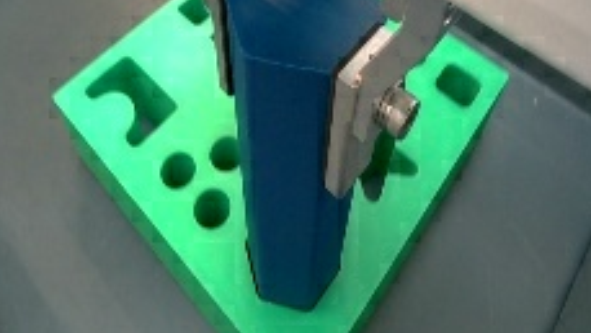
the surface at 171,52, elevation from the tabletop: 4 cm
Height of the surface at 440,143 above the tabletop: 3 cm
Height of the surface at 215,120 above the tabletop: 4 cm
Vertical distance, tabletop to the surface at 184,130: 4 cm
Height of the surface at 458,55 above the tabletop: 3 cm
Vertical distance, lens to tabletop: 25 cm
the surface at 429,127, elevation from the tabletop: 3 cm
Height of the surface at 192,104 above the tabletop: 4 cm
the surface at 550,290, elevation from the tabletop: 0 cm
